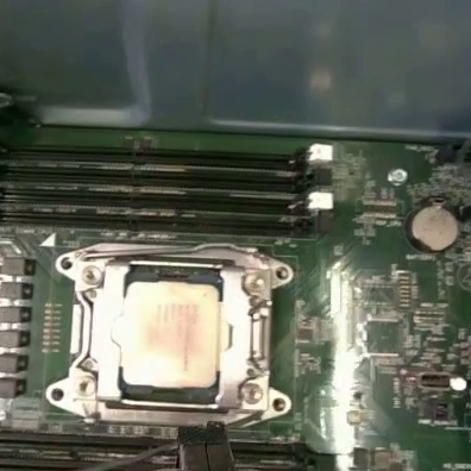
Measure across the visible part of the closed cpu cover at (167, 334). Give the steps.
True span ≈ 8.3 cm
Endpoints: (71, 333), (269, 336)
Span in pixels = √((269 - 71)² + (336 - 333)²) = 198 px
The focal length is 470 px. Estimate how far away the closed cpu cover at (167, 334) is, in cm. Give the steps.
Depth = focal length × true span / span in pixels = 470 × 8.3 / 198 = 19.7 cm
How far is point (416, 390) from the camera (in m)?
0.202
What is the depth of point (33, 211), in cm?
20.8
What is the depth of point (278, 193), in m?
0.209
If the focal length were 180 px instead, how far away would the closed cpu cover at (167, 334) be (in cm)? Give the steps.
Depth = focal length × true span / span in pixels = 180 × 8.3 / 198 = 7.5 cm
